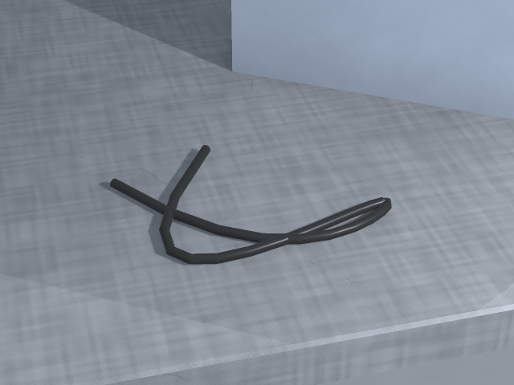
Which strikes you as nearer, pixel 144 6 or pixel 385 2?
pixel 385 2

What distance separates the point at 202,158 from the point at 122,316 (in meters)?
0.141

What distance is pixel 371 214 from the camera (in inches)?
23.13

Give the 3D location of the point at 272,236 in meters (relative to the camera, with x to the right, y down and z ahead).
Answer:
(0.008, 0.023, 0.572)

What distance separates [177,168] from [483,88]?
202 millimetres

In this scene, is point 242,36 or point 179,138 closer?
point 179,138

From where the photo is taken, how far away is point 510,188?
0.618 meters

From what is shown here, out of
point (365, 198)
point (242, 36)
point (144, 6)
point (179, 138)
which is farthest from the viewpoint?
point (144, 6)

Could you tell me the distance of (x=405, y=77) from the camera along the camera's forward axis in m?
0.693

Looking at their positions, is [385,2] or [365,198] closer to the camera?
[365,198]

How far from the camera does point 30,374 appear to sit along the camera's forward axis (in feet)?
1.618

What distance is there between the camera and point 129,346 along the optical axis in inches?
20.03

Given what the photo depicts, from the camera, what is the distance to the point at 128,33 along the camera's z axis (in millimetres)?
785

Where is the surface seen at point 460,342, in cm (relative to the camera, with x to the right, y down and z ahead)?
(10.2, 7.6, 53.8)

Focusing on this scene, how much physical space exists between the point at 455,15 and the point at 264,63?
5.35 inches

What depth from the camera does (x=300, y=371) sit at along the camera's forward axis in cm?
51.9

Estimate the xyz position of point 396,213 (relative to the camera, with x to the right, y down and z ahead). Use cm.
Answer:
(7.8, 1.2, 59.8)

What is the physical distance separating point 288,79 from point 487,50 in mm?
136

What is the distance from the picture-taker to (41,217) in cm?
59.5

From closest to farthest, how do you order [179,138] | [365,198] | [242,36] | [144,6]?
[365,198], [179,138], [242,36], [144,6]

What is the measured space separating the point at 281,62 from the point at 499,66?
144mm

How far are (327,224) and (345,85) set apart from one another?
15.8cm

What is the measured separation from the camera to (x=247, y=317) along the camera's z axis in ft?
1.726
